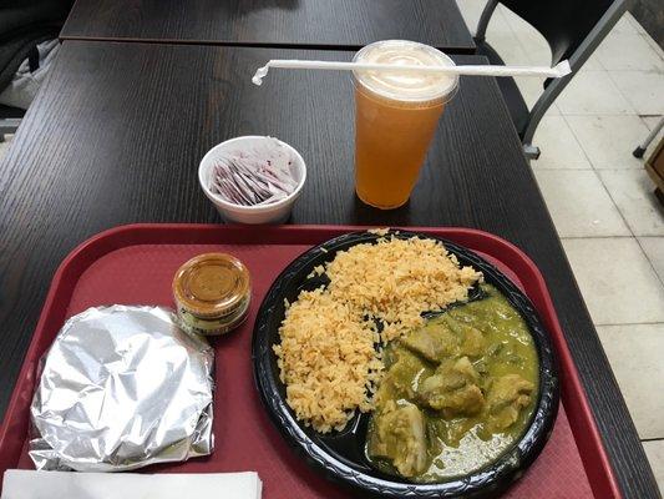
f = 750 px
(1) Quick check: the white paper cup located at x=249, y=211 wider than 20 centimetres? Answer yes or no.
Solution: no
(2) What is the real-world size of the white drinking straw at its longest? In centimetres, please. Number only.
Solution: 26.7
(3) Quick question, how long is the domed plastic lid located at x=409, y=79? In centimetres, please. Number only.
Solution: 9.6
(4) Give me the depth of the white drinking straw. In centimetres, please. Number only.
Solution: 65.0
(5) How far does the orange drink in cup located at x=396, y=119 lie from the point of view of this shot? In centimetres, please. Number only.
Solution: 67.5
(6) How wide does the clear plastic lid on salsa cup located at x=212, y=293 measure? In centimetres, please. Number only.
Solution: 6.8
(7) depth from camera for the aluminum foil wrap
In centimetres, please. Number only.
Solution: 59.0
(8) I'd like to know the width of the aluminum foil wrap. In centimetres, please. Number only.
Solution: 15.4
